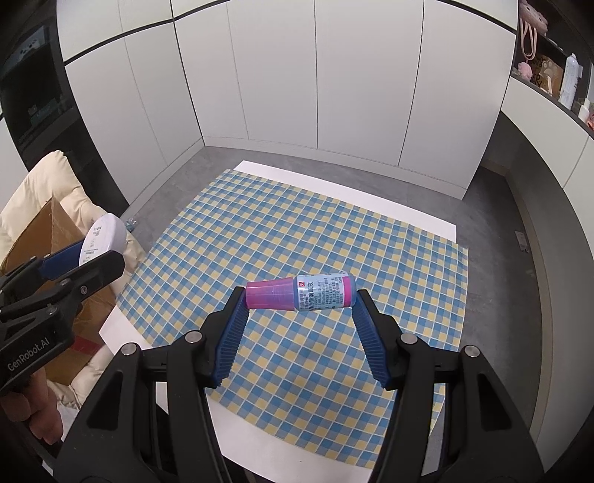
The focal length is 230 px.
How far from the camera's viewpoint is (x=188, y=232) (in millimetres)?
433

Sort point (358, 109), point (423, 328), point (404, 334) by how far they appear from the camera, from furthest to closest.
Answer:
point (358, 109) → point (423, 328) → point (404, 334)

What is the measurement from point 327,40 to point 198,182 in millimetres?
1084

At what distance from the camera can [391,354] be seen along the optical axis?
69 millimetres

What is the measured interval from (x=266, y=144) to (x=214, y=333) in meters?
1.454

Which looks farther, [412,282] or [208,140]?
[208,140]

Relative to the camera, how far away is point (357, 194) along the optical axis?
477 mm

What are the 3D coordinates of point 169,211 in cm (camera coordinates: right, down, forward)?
(-73.4, -13.3, 115.7)

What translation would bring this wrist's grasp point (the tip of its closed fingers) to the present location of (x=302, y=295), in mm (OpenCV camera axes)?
(1, -6, -18)

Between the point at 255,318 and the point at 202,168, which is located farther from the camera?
the point at 202,168

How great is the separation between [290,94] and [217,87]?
500 millimetres

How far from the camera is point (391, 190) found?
1167mm

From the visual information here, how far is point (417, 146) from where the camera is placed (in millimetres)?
1002

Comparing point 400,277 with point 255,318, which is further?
point 400,277

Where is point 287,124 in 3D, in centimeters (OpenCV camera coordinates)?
(-6.4, -63.4, 121.5)

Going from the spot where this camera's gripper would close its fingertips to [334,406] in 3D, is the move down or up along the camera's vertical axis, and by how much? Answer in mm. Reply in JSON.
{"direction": "down", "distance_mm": 190}

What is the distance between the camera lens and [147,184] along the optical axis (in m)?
1.192

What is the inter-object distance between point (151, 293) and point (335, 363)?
0.337 metres

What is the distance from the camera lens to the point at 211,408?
0.234m

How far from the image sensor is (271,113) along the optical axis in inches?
46.88

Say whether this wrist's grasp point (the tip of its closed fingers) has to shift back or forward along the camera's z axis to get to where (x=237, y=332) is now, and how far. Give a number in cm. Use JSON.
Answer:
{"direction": "back", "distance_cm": 3.5}

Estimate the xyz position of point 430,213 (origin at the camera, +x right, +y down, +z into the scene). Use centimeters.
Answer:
(69.5, -11.0, 105.2)

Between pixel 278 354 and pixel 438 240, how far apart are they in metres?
0.355

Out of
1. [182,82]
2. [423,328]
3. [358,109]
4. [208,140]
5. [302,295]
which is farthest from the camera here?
[208,140]

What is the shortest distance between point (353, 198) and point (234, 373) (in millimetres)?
394

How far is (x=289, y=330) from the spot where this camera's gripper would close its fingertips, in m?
0.208

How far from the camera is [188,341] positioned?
7.1 cm
